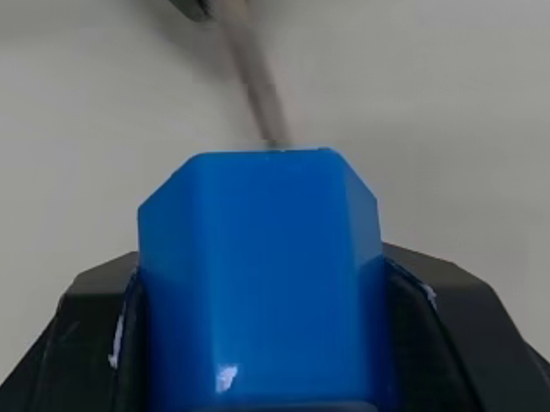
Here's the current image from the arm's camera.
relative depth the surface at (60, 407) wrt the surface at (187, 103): -5.9 cm.
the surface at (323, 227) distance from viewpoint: 8.2 cm.
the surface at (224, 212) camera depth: 8.1 cm.
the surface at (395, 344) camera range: 7.9 cm.
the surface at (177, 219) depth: 8.4 cm.
